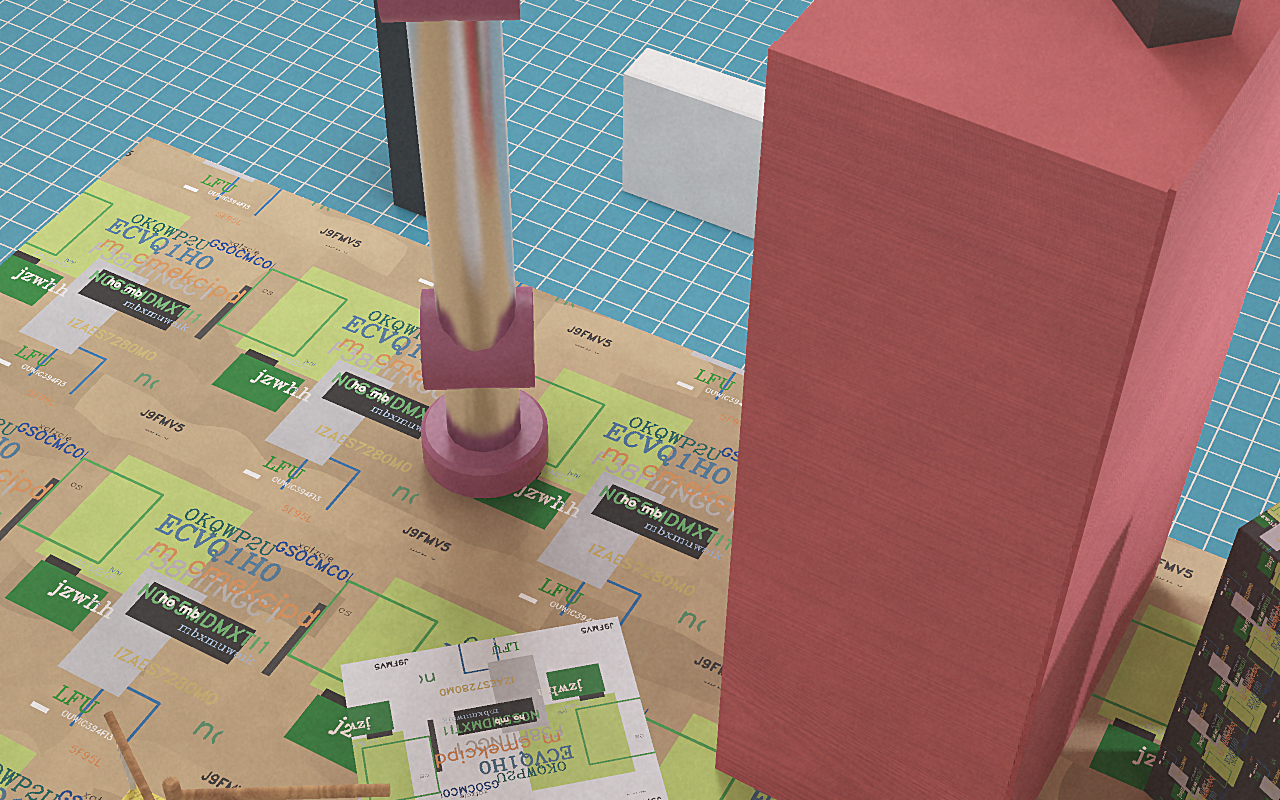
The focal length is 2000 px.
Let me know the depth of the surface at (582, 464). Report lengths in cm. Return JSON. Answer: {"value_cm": 162}
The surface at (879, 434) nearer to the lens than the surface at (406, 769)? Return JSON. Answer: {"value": true}
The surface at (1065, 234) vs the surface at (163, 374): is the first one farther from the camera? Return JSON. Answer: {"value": false}
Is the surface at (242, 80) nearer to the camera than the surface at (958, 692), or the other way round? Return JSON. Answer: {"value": "surface at (958, 692)"}
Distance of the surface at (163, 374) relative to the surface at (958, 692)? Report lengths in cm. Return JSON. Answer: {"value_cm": 78}
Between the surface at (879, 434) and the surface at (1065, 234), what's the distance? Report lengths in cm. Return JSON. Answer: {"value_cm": 20}
